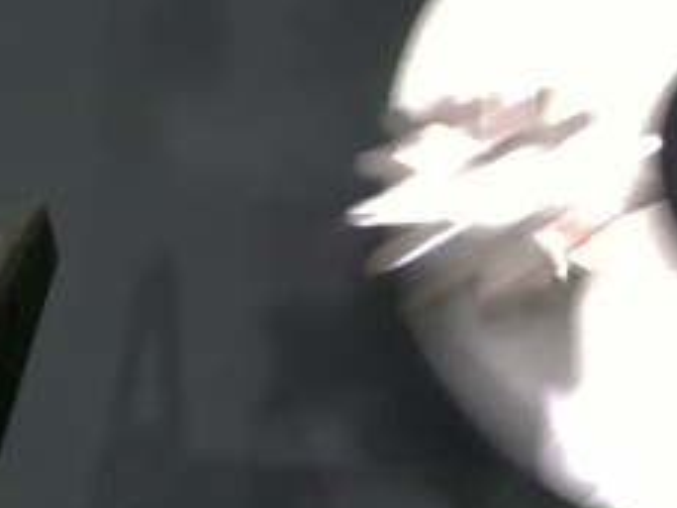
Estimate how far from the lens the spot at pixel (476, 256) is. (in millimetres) 177 millimetres
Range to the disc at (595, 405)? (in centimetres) 17.8 centimetres
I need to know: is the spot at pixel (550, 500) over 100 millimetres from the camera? yes
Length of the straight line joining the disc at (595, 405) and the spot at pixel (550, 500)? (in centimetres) 2.1 centimetres
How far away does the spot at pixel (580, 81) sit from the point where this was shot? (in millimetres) 179 millimetres
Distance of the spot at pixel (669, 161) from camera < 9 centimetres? no
